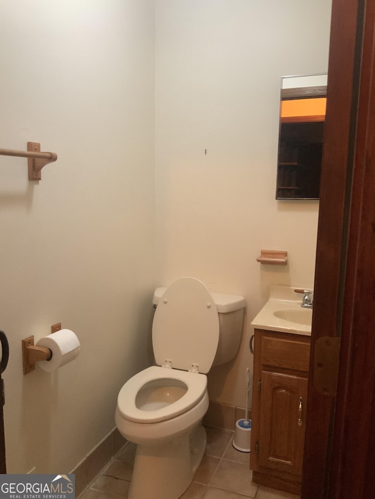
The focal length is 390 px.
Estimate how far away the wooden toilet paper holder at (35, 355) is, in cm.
142.6
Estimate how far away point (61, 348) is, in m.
1.449
